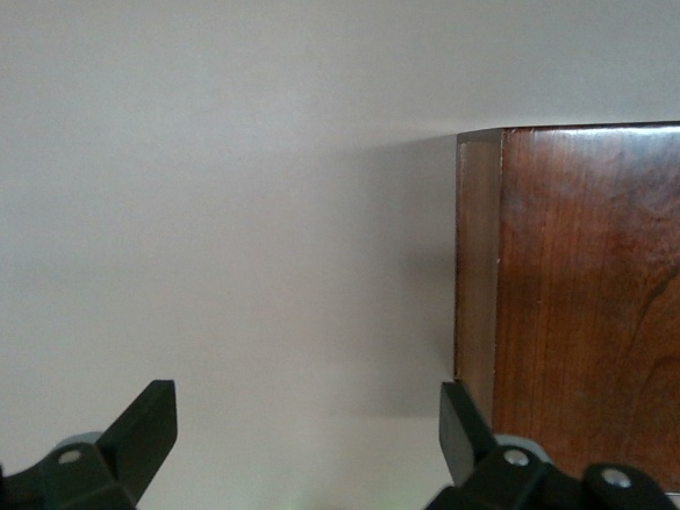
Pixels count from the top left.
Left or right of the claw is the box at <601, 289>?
right
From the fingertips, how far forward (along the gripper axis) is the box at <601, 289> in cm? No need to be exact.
23 centimeters
